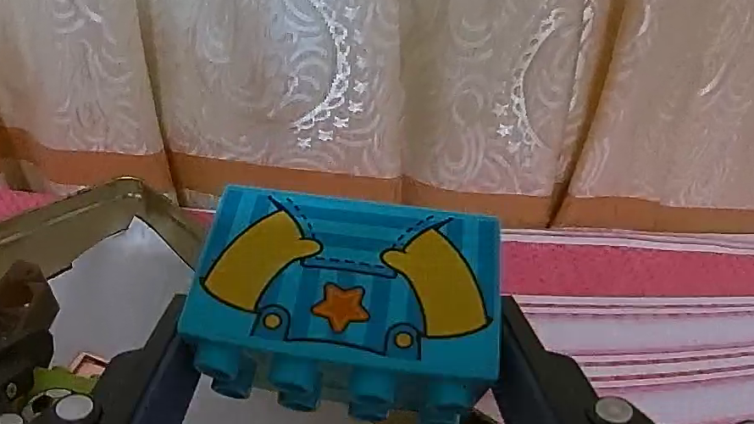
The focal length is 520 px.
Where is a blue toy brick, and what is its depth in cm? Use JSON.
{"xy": [369, 305], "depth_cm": 9.9}
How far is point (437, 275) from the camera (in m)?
0.10
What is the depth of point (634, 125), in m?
0.30
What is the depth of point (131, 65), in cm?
30.1
